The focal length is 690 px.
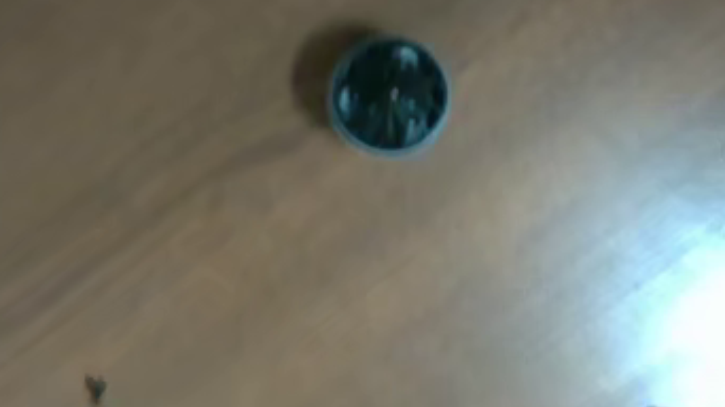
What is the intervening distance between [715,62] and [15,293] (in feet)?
1.171

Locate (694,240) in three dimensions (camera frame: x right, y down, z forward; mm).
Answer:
(167, 19, 347)

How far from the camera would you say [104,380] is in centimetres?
33.2

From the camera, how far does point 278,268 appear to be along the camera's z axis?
332mm

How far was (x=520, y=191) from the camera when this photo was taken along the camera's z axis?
337 mm

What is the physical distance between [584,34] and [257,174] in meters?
0.171

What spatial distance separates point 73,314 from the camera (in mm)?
328

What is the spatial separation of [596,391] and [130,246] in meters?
0.243

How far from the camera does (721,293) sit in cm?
35.0

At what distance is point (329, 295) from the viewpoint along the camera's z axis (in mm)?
336

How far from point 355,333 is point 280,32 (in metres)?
0.149

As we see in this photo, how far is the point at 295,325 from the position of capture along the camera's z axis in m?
0.336

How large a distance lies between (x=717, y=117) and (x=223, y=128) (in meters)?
0.243

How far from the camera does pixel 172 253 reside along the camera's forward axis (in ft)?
1.076

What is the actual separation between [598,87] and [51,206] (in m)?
0.268

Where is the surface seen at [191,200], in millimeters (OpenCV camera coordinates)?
(-81, -2, 326)

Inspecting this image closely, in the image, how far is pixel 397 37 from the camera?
32.5 centimetres

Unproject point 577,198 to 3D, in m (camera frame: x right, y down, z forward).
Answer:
(0.106, -0.003, 0.340)
